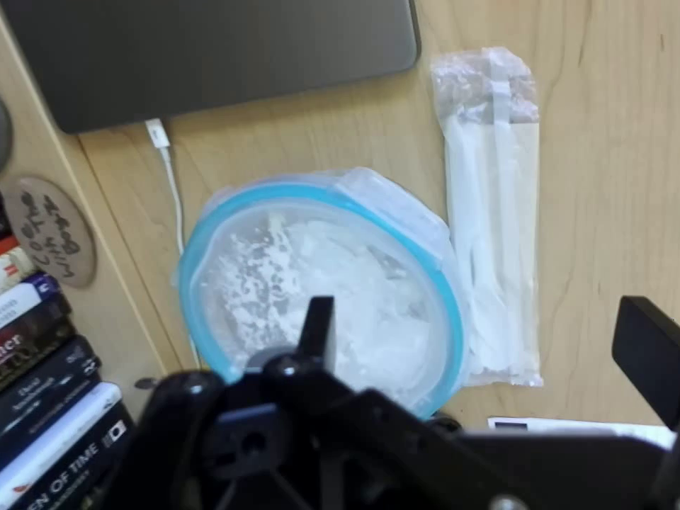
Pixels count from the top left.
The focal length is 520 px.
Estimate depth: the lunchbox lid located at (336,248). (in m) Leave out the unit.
0.26

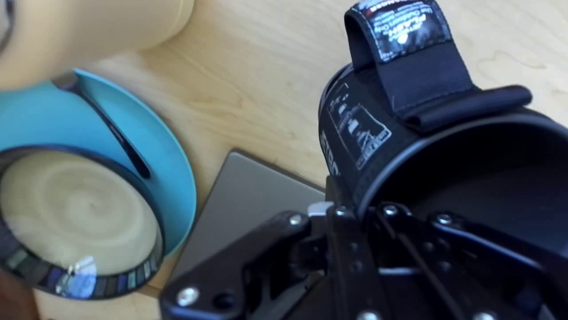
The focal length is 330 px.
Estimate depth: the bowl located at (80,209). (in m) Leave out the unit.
0.40

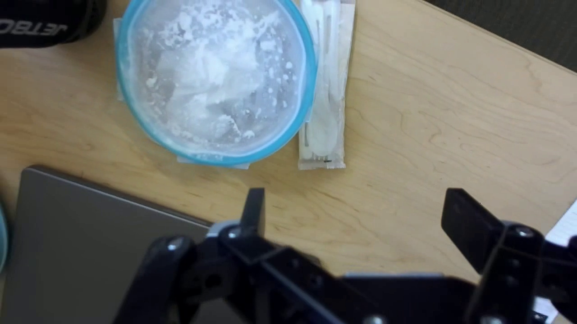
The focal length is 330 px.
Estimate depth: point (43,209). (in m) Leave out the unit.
0.38

